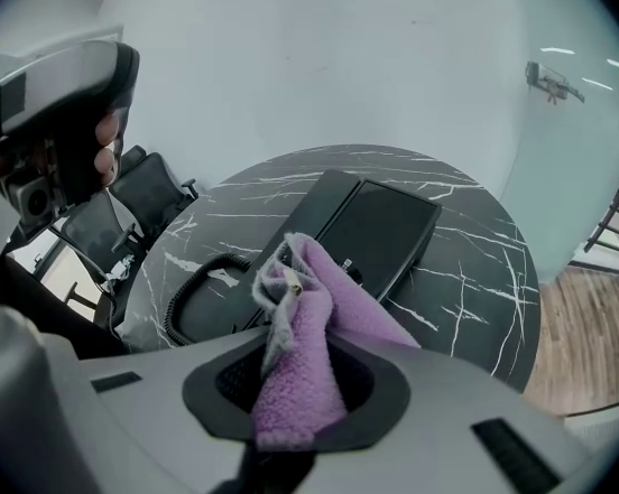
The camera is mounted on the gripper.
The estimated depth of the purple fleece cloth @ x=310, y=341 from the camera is 77 millimetres.
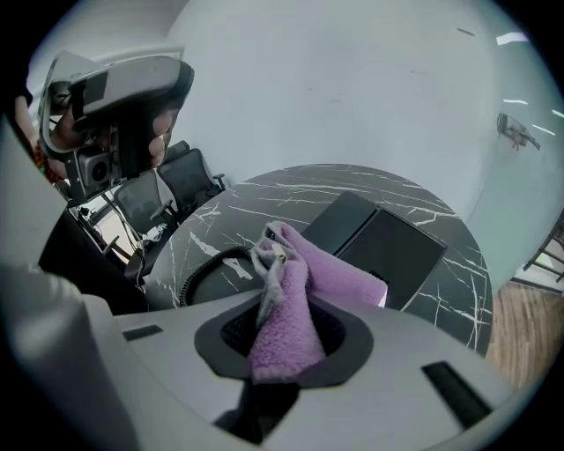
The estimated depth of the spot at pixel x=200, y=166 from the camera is 1264 millimetres.
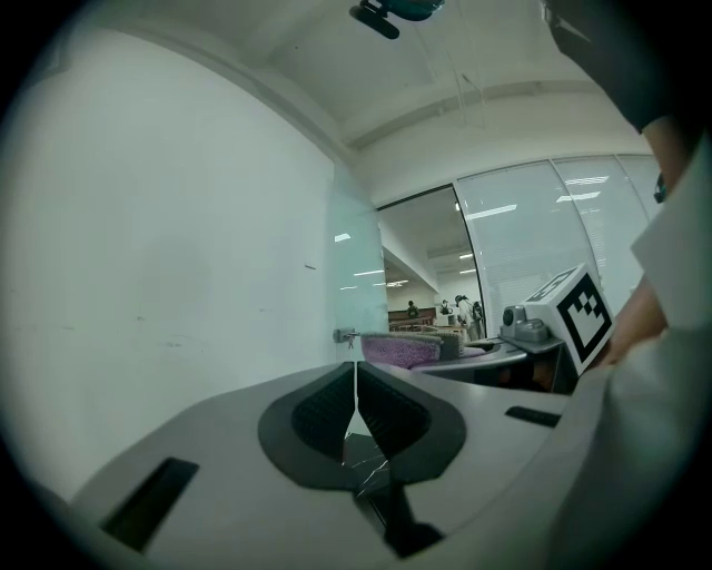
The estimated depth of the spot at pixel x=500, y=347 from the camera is 128 millimetres.
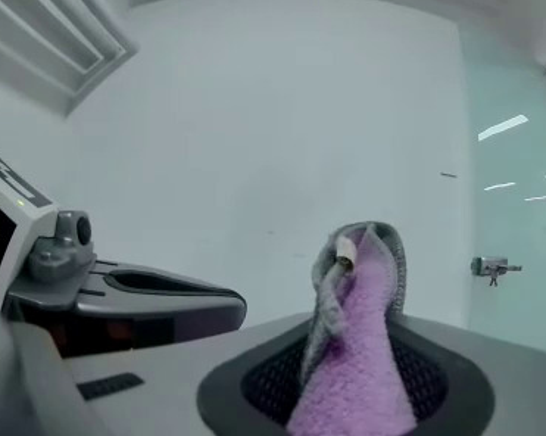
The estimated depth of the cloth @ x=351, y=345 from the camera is 71 millimetres.
